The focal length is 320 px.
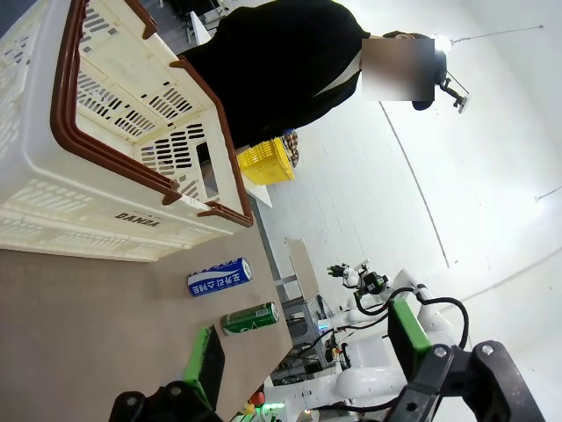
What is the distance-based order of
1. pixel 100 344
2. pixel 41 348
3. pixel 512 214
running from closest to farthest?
1. pixel 41 348
2. pixel 100 344
3. pixel 512 214

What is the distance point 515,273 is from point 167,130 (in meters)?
4.95

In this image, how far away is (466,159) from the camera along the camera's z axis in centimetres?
429.2

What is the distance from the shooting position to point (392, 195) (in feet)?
15.39

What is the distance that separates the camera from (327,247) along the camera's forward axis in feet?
16.21

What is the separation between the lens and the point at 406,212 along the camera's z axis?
4.59 metres

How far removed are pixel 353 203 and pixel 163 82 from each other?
4.62m

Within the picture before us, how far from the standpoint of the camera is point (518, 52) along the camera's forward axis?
150.78 inches

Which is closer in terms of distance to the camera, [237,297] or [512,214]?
[237,297]

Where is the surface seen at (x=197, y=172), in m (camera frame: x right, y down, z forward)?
(-0.159, -0.096, 0.536)

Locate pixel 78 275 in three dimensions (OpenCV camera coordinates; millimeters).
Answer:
(-273, 63, 350)

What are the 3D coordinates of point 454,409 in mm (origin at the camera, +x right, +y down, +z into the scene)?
(2181, 2368, 3260)

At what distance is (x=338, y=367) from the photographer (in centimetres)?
292.9

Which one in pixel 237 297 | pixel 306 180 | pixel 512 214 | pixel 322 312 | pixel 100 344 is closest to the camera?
pixel 100 344

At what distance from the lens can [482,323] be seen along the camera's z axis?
392.6 centimetres

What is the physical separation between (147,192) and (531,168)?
5.34 meters

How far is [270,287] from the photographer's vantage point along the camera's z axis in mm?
1210

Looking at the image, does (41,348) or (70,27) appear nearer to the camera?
(70,27)

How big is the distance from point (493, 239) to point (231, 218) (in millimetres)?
4783

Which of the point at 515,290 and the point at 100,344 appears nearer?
the point at 100,344

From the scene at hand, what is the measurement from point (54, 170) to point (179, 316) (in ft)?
1.45

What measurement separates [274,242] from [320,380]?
422.7cm

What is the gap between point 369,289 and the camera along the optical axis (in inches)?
50.02
